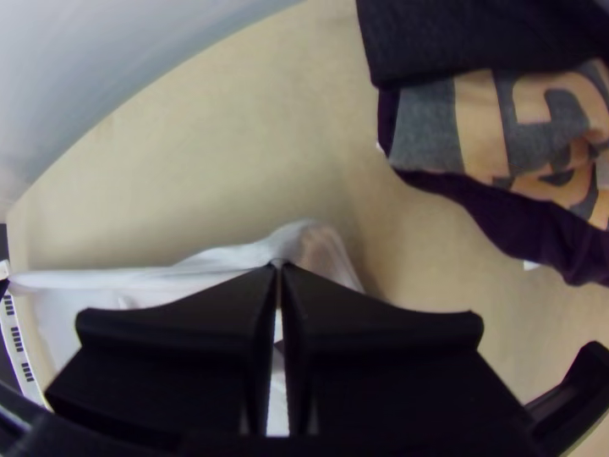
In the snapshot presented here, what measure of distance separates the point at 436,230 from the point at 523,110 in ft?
0.403

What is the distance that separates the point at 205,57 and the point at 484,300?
0.315m

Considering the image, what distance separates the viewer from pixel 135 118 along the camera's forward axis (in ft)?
0.865

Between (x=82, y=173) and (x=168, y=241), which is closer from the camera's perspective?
(x=168, y=241)

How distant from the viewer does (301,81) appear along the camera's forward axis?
20.5cm

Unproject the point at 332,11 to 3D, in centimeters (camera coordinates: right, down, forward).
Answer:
(2.8, -18.0, 19.3)

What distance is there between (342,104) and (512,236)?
0.146m

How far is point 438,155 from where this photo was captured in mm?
91

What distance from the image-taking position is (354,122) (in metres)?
0.195

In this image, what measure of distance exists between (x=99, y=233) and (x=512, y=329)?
1.390 ft

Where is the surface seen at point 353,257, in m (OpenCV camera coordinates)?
(0.034, 0.021, 0.200)

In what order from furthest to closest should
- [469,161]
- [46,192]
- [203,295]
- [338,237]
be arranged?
[46,192] → [338,237] → [469,161] → [203,295]

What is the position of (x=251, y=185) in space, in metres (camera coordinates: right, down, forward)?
(-0.041, -0.033, 0.221)

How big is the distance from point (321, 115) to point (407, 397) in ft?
0.650

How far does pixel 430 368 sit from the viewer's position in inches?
1.58

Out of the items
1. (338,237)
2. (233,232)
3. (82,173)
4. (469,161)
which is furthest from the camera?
(82,173)

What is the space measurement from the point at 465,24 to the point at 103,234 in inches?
14.65

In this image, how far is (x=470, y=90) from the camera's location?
7.6 cm

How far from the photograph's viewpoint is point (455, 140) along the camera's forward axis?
0.275ft

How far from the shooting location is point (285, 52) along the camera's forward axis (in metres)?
0.208

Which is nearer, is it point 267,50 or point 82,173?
point 267,50

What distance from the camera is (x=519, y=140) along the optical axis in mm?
69
